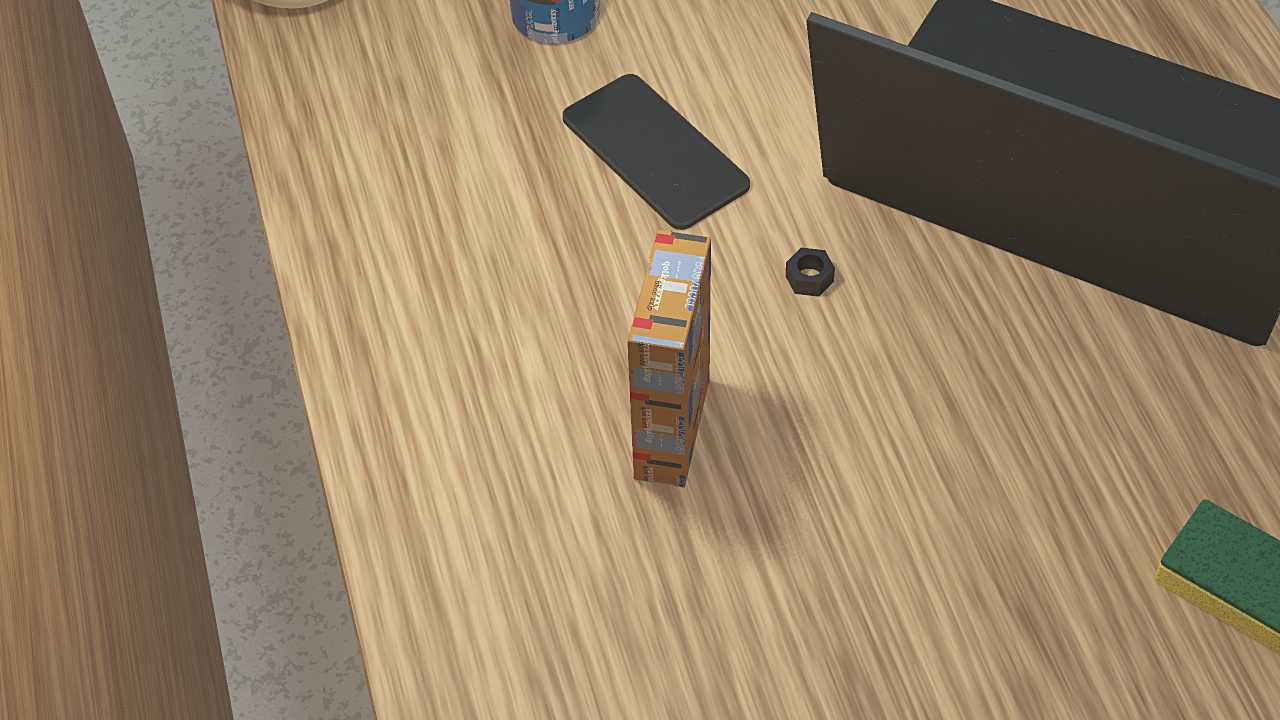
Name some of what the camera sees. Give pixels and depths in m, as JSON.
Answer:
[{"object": "box", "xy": [670, 357], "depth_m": 1.236}, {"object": "phone", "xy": [656, 151], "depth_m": 1.536}]

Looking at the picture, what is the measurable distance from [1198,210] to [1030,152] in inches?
4.70

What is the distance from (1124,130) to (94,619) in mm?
735

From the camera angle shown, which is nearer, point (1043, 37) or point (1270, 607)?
point (1270, 607)

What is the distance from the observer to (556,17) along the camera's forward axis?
1591 mm

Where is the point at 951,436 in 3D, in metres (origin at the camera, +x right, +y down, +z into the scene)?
(0.222, 0.055, 1.378)

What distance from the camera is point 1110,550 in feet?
4.330

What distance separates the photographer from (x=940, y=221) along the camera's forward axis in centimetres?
148.7

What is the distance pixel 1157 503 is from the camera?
4.400 ft

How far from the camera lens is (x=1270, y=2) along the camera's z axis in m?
2.539

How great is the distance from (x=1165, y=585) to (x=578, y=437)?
418 millimetres

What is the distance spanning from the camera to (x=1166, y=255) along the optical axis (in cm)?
136.3

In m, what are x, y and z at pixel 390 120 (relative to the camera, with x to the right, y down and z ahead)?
(-0.203, -0.195, 1.574)

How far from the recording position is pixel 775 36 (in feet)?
5.319

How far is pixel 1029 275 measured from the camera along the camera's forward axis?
1.463 metres

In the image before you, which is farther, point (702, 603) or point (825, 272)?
point (825, 272)

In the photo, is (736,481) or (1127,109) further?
(1127,109)

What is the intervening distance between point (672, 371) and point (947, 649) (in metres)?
0.261
